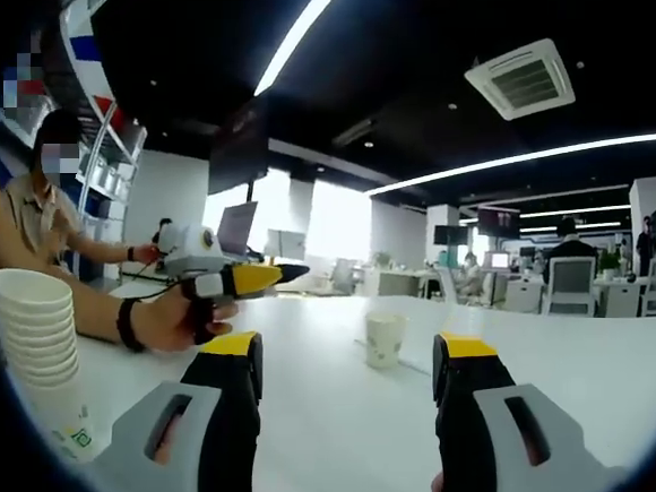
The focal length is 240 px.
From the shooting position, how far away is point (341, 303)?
0.862 meters

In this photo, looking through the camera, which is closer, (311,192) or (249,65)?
(249,65)

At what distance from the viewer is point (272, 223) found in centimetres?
491.7

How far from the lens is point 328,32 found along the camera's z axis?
5.359 feet

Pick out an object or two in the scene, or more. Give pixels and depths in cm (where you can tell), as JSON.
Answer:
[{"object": "single cup", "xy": [385, 339], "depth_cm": 32.8}, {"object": "white table", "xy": [603, 361]}]

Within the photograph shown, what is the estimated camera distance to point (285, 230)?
5.053 metres

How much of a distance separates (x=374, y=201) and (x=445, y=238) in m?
2.599

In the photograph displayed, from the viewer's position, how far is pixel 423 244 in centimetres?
688.2

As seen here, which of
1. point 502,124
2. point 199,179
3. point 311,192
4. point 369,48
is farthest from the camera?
point 311,192

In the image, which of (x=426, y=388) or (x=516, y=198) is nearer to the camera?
(x=426, y=388)

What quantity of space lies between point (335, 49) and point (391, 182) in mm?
3727

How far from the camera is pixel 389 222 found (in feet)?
20.941

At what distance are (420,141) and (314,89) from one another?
196.6 cm

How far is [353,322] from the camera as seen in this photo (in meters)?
0.612

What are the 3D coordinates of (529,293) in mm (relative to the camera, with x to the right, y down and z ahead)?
(2190, 583, 1909)

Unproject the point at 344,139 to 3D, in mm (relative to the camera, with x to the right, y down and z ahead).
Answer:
(267, -1831, 3851)

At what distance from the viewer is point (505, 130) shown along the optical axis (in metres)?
2.480

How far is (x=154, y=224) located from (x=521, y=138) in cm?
656.2
